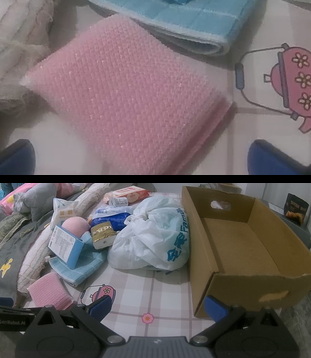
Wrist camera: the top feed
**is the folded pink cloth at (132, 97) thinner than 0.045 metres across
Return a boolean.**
false

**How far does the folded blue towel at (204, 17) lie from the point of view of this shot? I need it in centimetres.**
roughly 26.2 centimetres

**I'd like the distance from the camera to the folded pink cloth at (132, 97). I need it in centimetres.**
roughly 21.9 centimetres

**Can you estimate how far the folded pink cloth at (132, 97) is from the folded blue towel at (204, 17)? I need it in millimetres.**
roughly 88 millimetres

